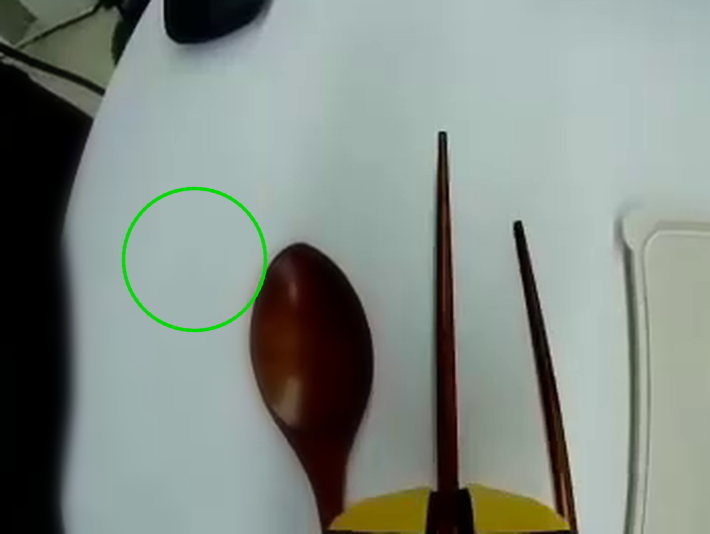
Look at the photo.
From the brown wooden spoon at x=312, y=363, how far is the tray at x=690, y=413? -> Approximately 0.127 m.
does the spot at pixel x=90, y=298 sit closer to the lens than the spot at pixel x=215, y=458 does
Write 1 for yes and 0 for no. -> 0
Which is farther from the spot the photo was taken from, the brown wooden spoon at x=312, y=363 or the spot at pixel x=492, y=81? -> The spot at pixel x=492, y=81.
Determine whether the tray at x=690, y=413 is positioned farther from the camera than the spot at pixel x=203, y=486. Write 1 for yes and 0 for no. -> 0
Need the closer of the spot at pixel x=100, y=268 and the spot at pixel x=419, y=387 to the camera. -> The spot at pixel x=419, y=387.
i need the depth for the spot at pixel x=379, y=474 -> Approximately 0.126 m.
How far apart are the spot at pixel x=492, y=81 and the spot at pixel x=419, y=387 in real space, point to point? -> Approximately 0.115 m.
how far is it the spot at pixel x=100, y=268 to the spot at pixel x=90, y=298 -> Approximately 0.014 m.
